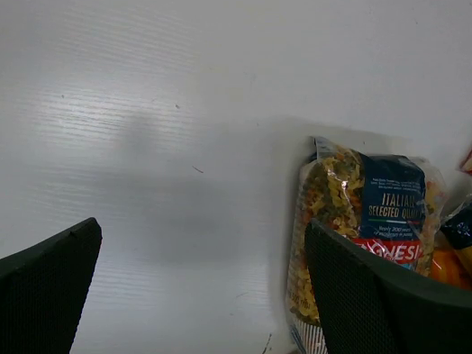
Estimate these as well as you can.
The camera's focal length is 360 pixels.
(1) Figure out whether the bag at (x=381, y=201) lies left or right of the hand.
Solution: right
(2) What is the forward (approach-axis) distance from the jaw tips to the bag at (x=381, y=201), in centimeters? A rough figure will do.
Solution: around 9 cm
